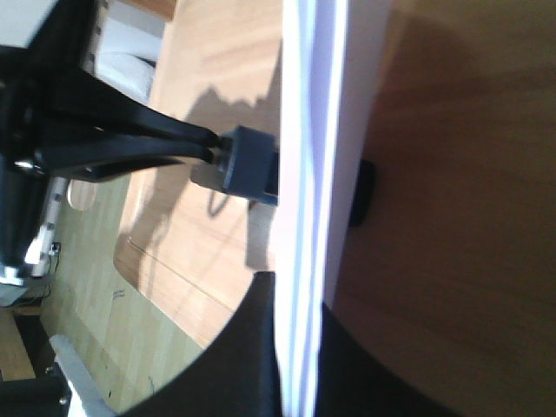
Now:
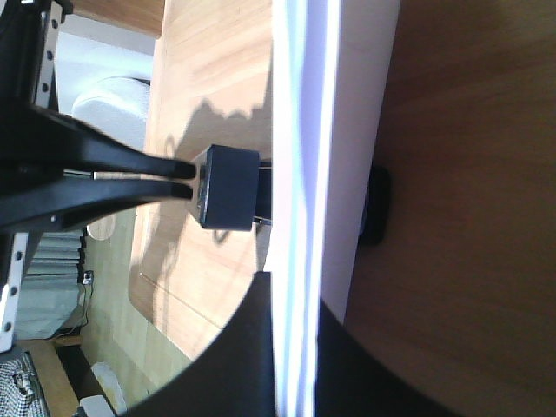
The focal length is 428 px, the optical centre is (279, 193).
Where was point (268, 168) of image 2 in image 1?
[274, 151]
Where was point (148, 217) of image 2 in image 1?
[141, 189]
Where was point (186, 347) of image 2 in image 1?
[169, 310]
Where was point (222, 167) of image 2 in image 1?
[241, 144]
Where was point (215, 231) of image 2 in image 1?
[210, 206]
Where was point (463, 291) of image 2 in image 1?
[421, 267]
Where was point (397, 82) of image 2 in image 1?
[388, 93]
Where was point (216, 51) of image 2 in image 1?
[227, 43]
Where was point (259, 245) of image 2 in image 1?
[250, 221]
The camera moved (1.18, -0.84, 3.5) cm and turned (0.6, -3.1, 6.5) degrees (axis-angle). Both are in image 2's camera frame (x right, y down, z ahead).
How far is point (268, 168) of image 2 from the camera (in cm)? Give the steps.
Match in image 1: (274, 151)
Lens distortion: small
Without the rotation = (274, 151) rotated by (-0.6, 3.1, -6.5) degrees = (293, 155)
Disparity in x = 293 - 268 = 25 px
Pixels from centre = 293 - 279 = 14 px
Depth = (focal length × move right - pixels from centre × move ahead) / disparity = (428 × 1.18 - 14 × 3.5) / 25 = (505.04 - 49) / 25 = 456.04 / 25 = 18.2 cm
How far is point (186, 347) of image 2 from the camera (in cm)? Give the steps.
Match in image 1: (169, 310)
Lens distortion: small
Without the rotation = (169, 310) rotated by (-0.6, 3.1, -6.5) degrees = (207, 324)
Disparity in y = 324 - 347 = -23 px
Pixels from centre = 324 - 193 = 131 px
Depth = (focal length × move down - pixels from centre × move ahead) / disparity = (428 × (-0.84) - 131 × 3.5) / (-23) = (-359.52 - 458.5) / (-23) = -818.02 / (-23) = 35.6 cm
